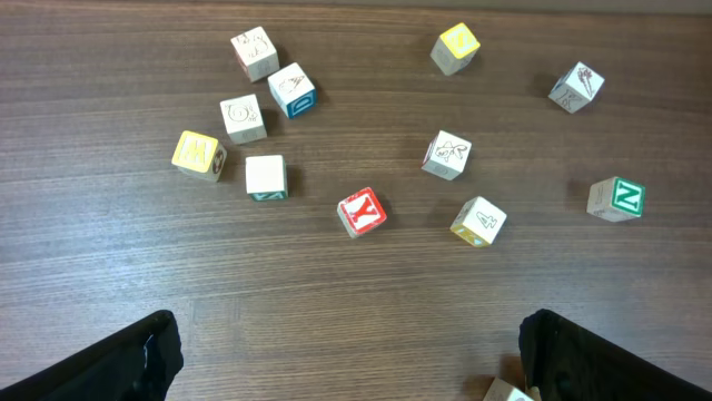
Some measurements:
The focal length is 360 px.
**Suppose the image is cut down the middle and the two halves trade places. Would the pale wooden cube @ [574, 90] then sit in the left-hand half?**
Yes.

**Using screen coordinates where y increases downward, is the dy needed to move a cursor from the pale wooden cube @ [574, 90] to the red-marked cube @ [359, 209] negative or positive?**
Positive.

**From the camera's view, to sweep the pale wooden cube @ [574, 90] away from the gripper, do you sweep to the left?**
No.

